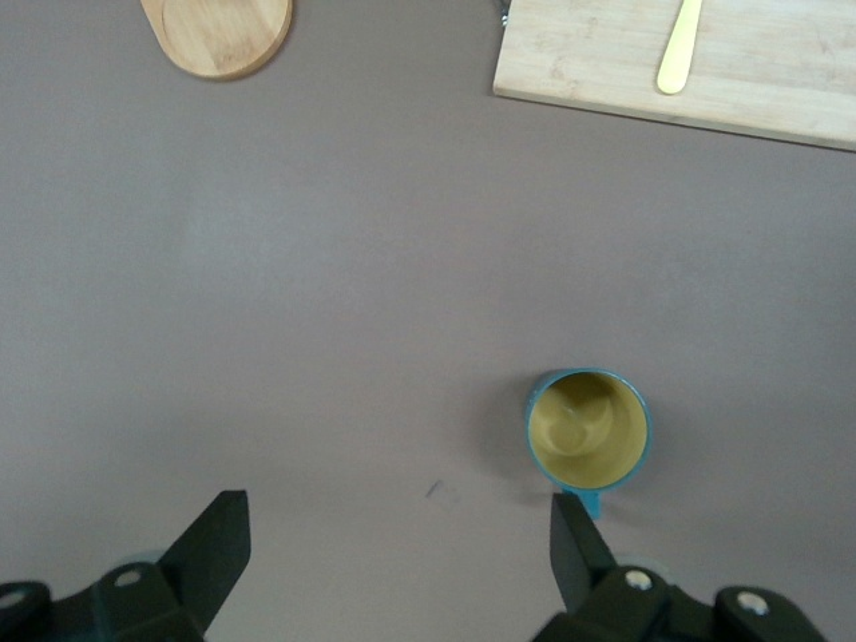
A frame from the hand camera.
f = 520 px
Give the vector from the gripper fingertips to the handle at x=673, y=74 in millimeters, in the camera frame with x right, y down, z forward. (208, -269, 257)
Measured from the gripper fingertips, where does the cup sit? Use millimeters and the camera axes x right, y down, z forward, and give x, y, z. (140, 11, 270)
